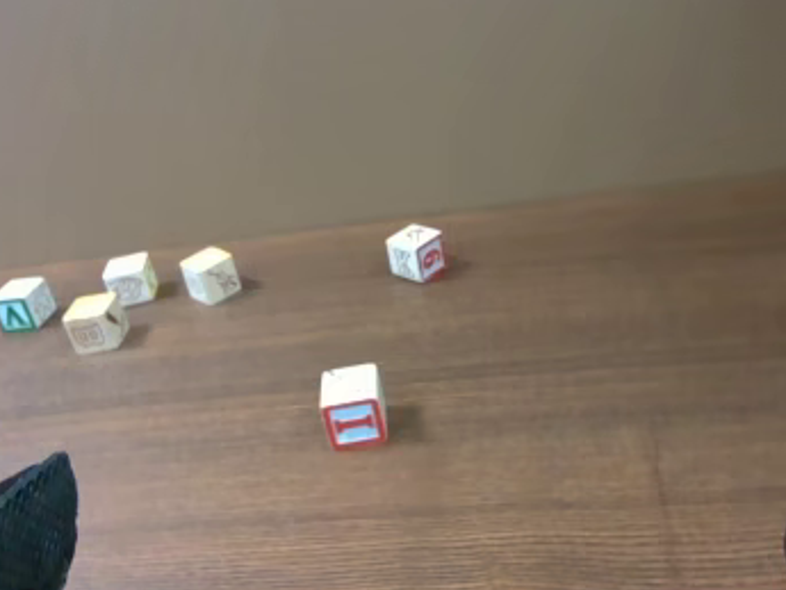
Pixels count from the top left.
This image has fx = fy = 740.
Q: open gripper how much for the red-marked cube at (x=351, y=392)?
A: 3.3 cm or so.
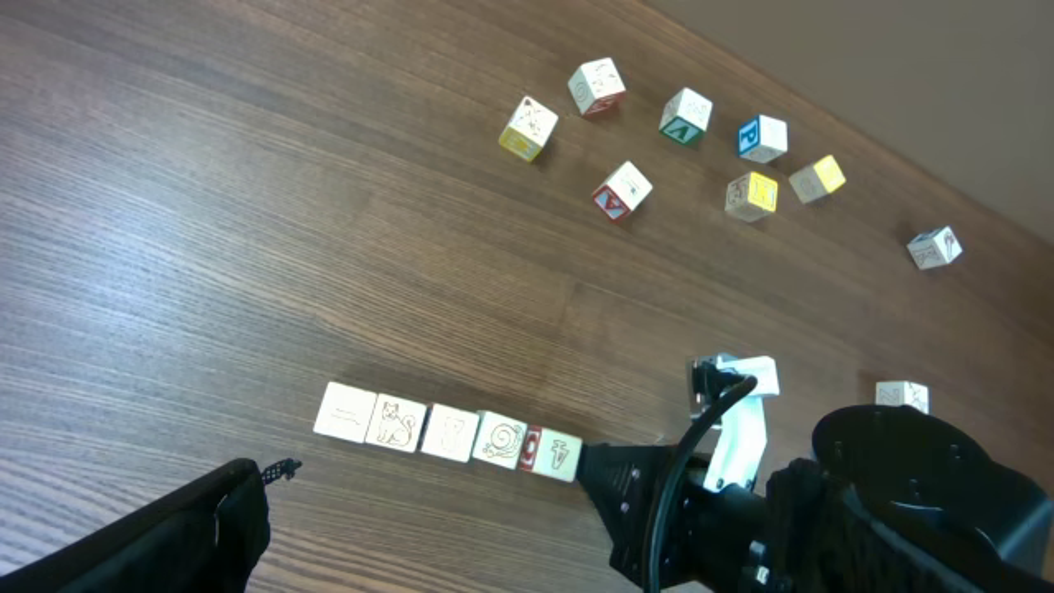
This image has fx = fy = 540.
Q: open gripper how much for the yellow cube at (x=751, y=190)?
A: 4.2 cm or so.
